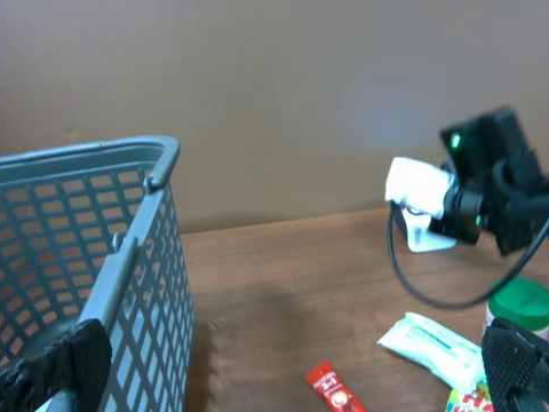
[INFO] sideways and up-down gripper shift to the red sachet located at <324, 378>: right 2.9 cm / down 31.1 cm
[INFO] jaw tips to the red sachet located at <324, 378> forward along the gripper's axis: 24.0 cm
